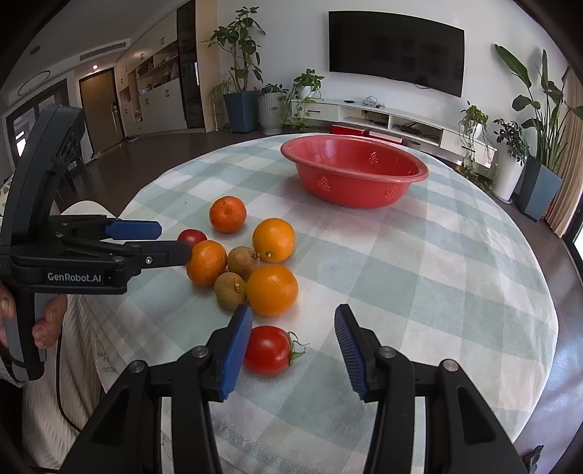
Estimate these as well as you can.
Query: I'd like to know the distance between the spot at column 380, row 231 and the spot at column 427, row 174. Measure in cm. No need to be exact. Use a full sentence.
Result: The spot at column 380, row 231 and the spot at column 427, row 174 are 10 centimetres apart.
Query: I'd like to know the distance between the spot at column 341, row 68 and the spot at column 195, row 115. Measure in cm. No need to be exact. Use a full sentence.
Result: The spot at column 341, row 68 and the spot at column 195, row 115 are 215 centimetres apart.
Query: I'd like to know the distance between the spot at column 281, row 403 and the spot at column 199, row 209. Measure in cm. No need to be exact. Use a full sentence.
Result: The spot at column 281, row 403 and the spot at column 199, row 209 are 25 centimetres apart.
